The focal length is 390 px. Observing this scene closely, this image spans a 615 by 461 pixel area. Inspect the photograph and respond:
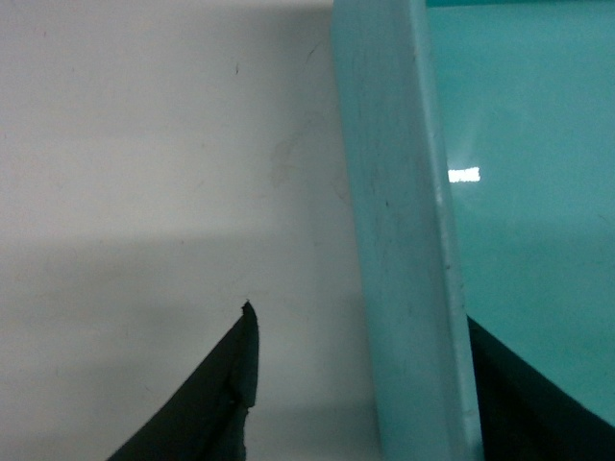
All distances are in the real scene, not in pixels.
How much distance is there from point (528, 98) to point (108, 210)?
0.186 meters

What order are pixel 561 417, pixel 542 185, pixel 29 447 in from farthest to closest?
pixel 542 185
pixel 29 447
pixel 561 417

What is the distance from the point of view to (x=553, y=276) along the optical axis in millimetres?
174

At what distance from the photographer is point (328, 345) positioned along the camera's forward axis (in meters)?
0.155

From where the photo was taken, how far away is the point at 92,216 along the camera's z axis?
0.485 feet

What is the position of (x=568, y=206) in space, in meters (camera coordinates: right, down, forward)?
(0.114, -0.015, 0.176)

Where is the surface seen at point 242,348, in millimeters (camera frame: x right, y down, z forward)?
(-17, 24, 86)

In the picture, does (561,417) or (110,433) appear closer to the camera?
(561,417)

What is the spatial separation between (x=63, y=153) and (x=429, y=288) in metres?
0.145

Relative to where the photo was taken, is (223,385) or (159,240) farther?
(159,240)

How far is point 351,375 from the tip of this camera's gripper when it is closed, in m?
0.064

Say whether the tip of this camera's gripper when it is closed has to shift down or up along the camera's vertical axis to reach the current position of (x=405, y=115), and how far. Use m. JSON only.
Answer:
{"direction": "up", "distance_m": 0.047}

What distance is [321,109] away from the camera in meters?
0.162

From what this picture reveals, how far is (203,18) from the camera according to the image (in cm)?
15.8

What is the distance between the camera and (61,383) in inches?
5.66

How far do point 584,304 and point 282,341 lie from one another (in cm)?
13.8

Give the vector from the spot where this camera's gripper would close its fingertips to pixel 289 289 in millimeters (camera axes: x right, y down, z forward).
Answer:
(-20, -3, 58)

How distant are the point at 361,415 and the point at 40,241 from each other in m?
0.141

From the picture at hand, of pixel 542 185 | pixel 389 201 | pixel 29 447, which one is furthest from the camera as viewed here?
pixel 542 185

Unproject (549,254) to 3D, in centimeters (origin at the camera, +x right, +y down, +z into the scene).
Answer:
(10.4, 0.6, 17.4)

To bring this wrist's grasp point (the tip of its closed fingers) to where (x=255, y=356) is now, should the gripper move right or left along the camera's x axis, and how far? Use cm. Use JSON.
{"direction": "left", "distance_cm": 2.4}

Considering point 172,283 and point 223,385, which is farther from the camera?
point 172,283

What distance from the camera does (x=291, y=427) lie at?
15.0 cm

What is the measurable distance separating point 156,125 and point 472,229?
13.7 centimetres

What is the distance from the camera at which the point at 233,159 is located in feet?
0.512

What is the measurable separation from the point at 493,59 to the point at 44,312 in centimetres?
21.2

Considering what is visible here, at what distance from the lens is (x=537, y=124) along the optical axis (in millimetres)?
175
